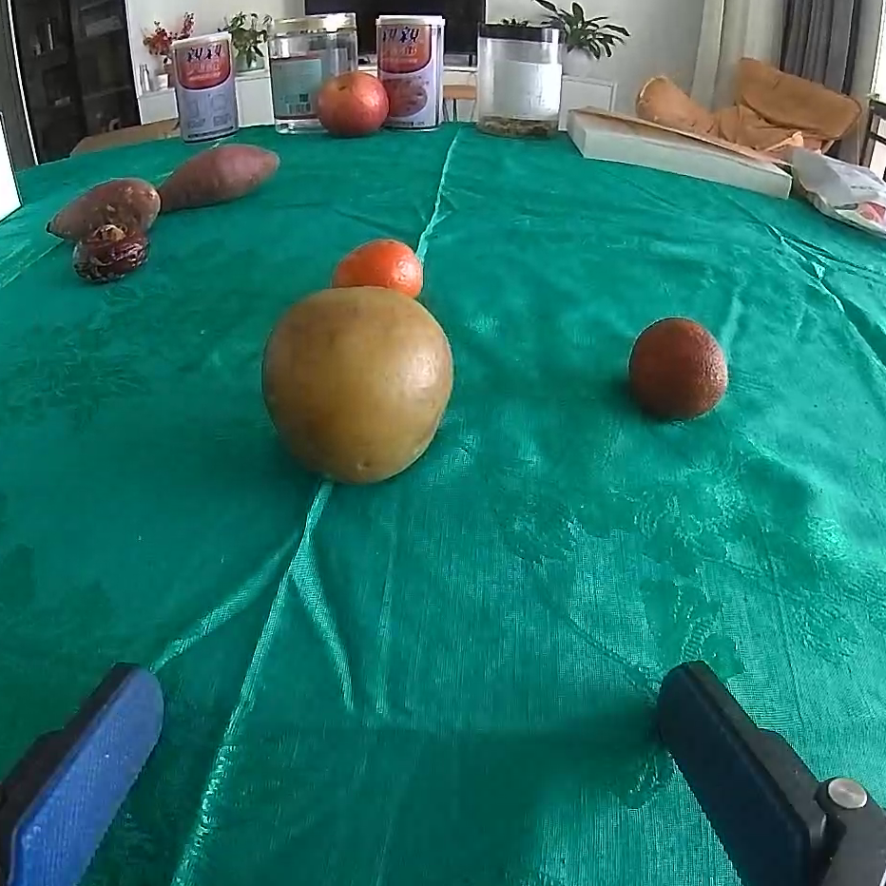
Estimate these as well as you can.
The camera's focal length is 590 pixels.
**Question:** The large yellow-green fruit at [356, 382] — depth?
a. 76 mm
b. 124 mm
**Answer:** b.

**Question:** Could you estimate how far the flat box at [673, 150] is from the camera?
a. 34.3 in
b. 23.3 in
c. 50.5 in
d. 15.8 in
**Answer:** d.

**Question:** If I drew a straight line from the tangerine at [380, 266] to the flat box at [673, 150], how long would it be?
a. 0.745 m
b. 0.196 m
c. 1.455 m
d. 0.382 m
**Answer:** d.

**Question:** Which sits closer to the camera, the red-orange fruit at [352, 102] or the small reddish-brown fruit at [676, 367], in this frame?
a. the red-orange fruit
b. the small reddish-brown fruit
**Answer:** b.

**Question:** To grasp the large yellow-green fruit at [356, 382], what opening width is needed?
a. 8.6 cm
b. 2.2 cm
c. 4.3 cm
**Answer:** c.

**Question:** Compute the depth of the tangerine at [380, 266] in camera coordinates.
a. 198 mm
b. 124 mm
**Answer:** a.

